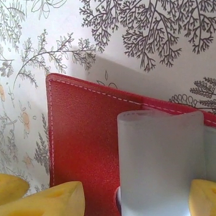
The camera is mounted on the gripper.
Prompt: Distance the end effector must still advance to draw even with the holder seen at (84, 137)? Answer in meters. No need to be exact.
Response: 0.04

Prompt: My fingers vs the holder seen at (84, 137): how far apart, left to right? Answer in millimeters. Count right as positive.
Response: -27

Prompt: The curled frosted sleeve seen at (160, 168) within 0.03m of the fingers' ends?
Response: yes

